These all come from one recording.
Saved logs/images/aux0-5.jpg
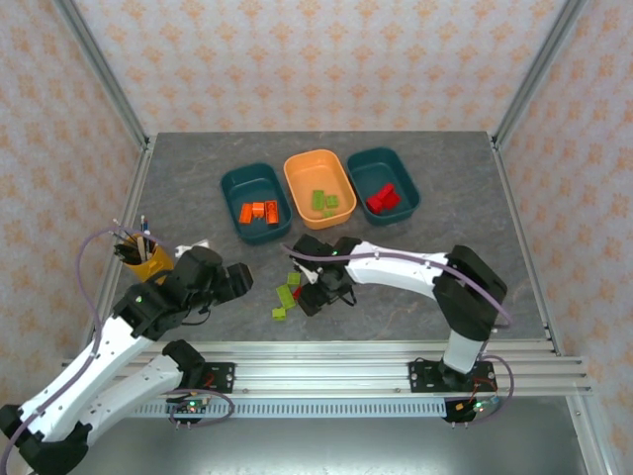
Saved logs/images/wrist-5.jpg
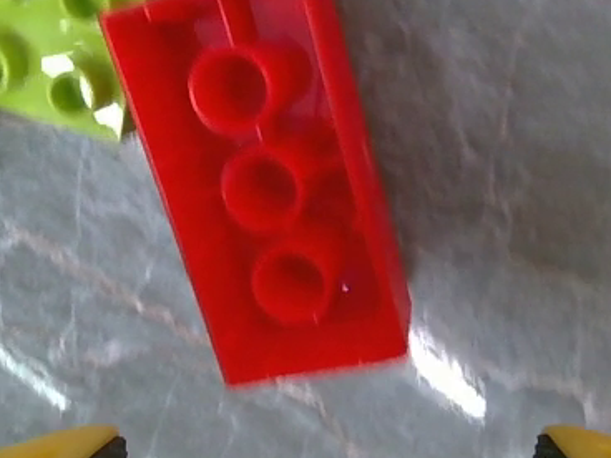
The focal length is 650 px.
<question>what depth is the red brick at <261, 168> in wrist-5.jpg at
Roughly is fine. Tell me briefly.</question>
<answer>Close to 0.10 metres.</answer>
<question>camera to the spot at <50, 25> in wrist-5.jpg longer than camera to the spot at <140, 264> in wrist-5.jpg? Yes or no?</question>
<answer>No.</answer>
